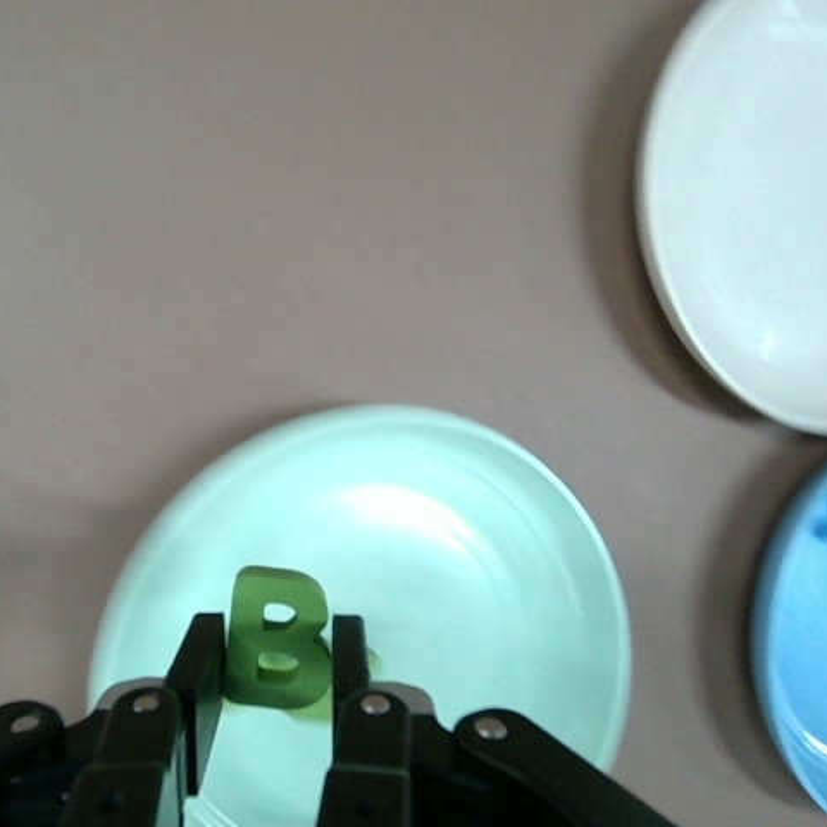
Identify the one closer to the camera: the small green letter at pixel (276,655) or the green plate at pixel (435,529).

The small green letter is the nearer one.

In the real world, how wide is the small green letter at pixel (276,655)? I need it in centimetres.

2.0 cm

